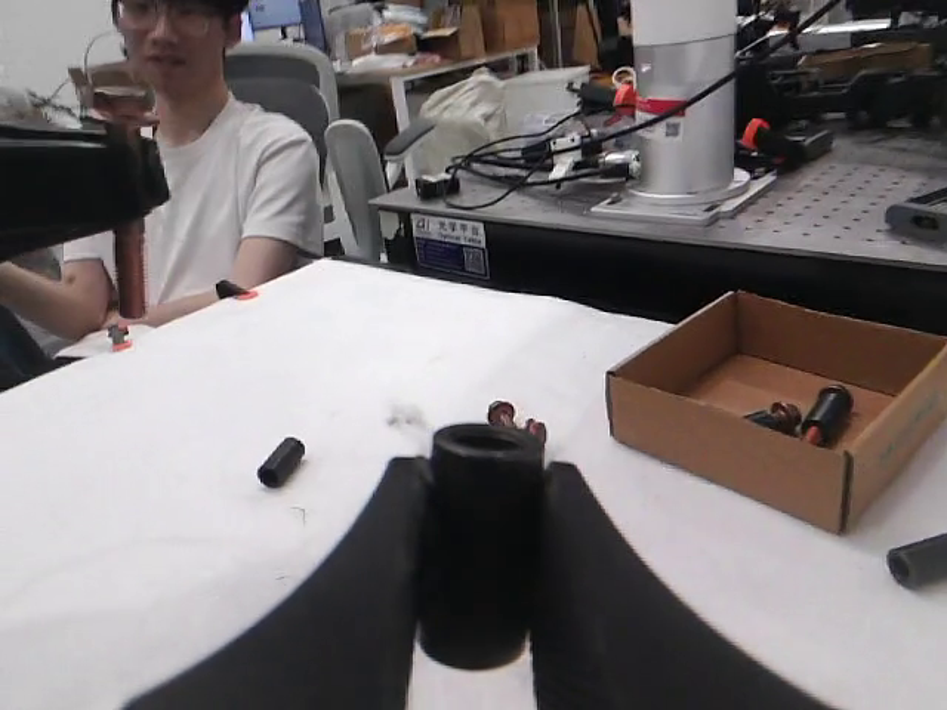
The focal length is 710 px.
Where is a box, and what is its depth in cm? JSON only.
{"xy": [725, 437], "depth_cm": 40.1}
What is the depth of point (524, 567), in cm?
10.3
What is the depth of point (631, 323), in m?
0.626
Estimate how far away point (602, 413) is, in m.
0.504
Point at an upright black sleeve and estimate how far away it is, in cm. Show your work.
Position in the image: (478, 556)
Opposite edges: (468, 669), (492, 426)
Apparent size = sqrt((492 - 468)^2 + (669 - 426)^2) = 244 px
True size ≈ 3.6 cm
Depth = focal length * true size / apparent size = 710 * 3.6 / 244 = 10.5 cm
